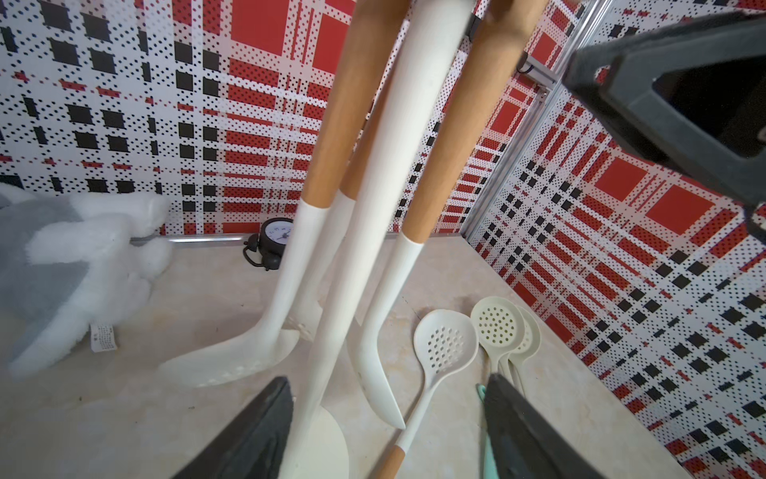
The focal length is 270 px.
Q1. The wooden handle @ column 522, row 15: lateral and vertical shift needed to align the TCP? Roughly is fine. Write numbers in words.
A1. Right by fifty-two millimetres, up by one hundred twelve millimetres.

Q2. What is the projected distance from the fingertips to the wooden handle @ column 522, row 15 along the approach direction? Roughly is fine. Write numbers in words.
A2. Sixty-five millimetres.

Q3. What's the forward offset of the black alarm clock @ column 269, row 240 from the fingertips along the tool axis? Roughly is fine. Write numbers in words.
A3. Three hundred sixty-six millimetres.

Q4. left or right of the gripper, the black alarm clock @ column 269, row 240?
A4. Left.

